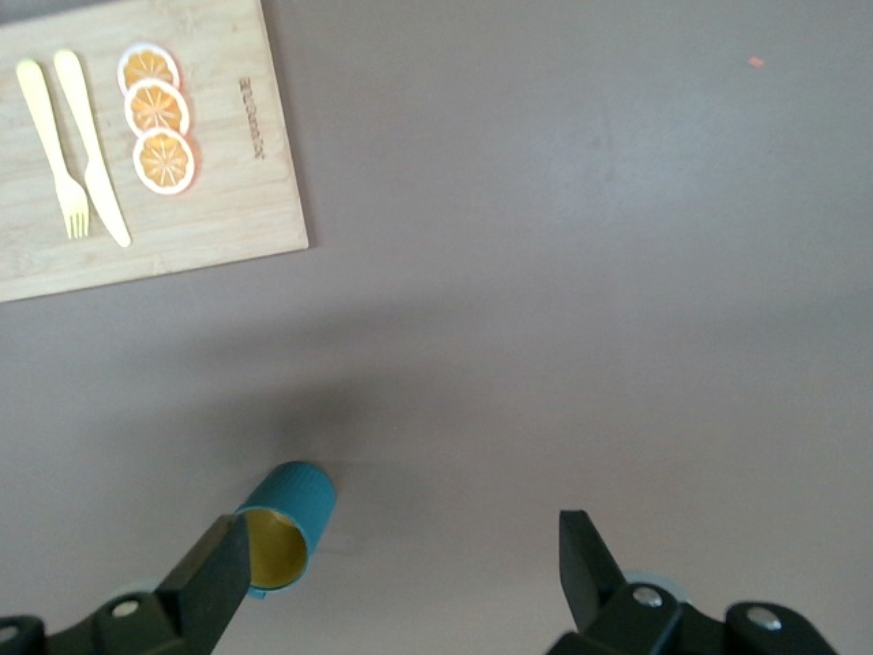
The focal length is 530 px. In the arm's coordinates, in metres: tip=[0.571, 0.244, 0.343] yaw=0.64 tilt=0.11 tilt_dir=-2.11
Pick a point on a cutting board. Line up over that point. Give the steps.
Cutting board: at (240, 212)
Going straight down, the gripper lands at: (460, 336)
Error right in the picture ≈ -0.199 m
Error up in the picture ≈ 0.117 m
Picture right, in the arm's axes = (cos(yaw), sin(yaw)) = (cos(0.64), sin(0.64)) = (0.802, 0.597)
Picture up, in the arm's axes = (-sin(yaw), cos(yaw)) = (-0.597, 0.802)
Move = error right × picture right + error up × picture up = -0.199 × (0.802, 0.597) + 0.117 × (-0.597, 0.802) = (-0.229, -0.025) m
New position = tip + move = (0.571, 0.244) + (-0.229, -0.025) = (0.342, 0.219) m
Length of the move = √((-0.229)² + (-0.025)²) = 0.230 m
Lined up to begin with (within 0.02 m)? 0.230 ≥ 0.02, so no
